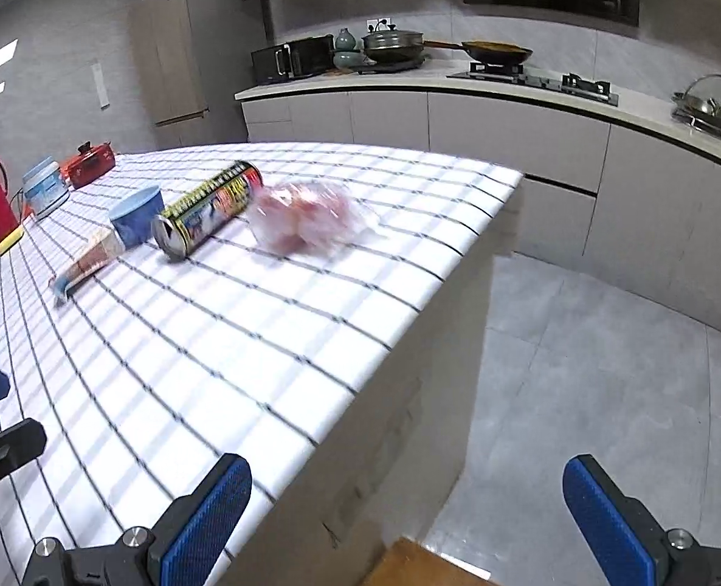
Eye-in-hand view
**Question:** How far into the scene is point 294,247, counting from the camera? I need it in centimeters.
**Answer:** 33.0 centimeters.

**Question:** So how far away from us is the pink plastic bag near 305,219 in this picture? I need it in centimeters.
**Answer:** 30.2 centimeters.

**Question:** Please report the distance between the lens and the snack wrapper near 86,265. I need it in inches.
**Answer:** 14.6 inches.

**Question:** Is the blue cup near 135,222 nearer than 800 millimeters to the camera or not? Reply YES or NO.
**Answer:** YES.

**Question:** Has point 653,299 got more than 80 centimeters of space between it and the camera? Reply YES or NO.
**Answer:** YES.

